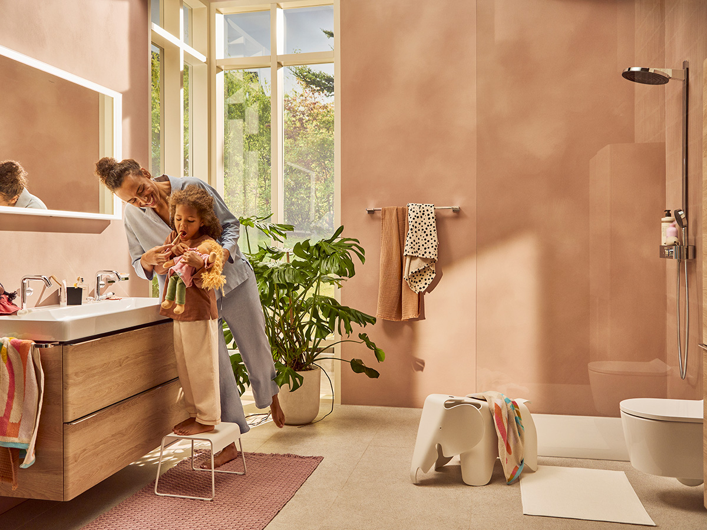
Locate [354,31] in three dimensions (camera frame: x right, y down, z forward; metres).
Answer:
(0.01, -1.43, 3.46)

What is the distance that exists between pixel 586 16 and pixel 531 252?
3.46ft

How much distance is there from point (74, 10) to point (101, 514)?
2.10 m

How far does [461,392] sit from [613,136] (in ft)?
5.45

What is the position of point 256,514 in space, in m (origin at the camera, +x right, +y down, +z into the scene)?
(-0.34, 0.89, 2.01)

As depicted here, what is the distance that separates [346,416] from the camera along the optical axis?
10.7 feet

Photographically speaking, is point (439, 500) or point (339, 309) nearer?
point (439, 500)

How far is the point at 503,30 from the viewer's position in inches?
101

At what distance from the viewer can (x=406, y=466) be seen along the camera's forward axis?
8.19 feet

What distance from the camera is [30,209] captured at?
2.20 meters

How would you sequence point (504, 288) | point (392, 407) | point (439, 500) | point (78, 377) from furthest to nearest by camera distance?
1. point (392, 407)
2. point (504, 288)
3. point (439, 500)
4. point (78, 377)

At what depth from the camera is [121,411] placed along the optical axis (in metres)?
1.96

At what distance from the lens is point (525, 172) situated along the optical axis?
2541mm

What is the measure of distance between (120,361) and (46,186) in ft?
2.83

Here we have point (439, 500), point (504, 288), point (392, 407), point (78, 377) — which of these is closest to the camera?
point (78, 377)

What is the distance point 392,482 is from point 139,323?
46.8 inches

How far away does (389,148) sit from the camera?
3428mm

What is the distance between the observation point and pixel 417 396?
3.41m

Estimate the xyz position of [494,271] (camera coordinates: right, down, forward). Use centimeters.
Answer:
(65, 3, 261)

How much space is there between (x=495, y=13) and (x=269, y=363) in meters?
1.91

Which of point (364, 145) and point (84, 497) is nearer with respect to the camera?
point (84, 497)

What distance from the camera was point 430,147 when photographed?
11.0 ft

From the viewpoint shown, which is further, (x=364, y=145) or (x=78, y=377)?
(x=364, y=145)
